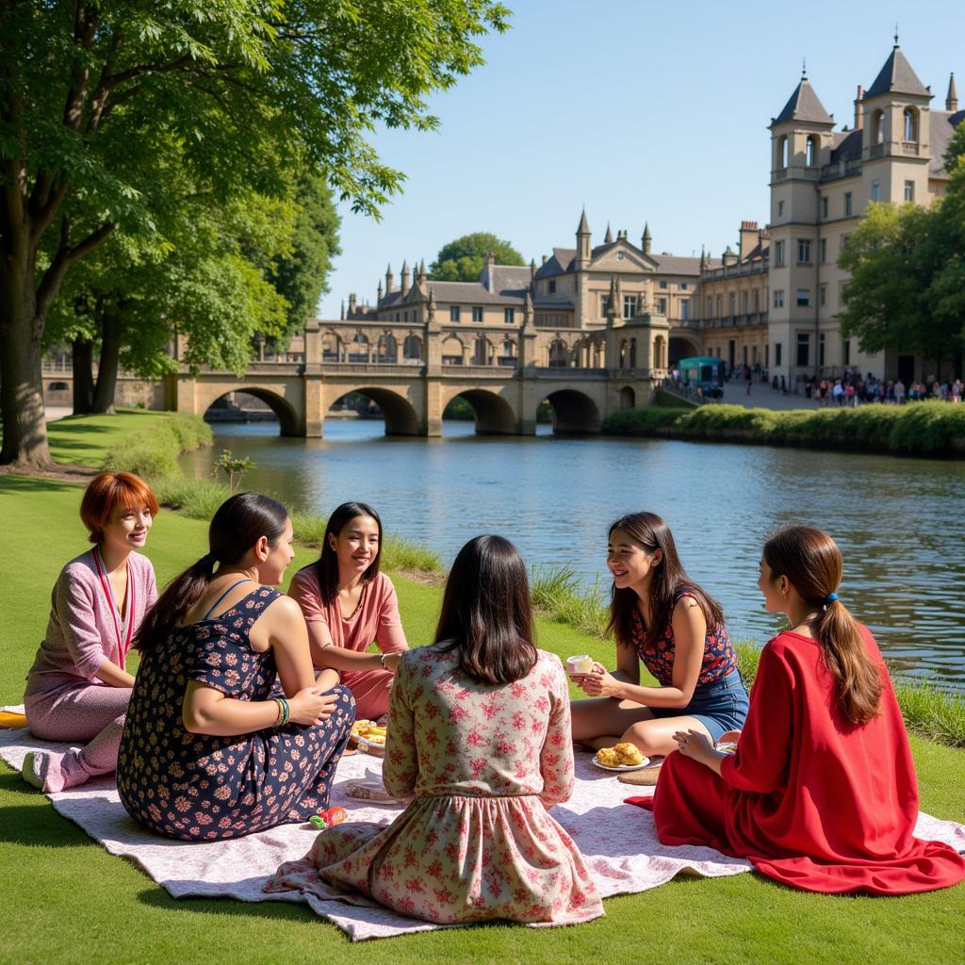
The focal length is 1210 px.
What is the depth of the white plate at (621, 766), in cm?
573.8
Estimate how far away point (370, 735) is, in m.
6.156
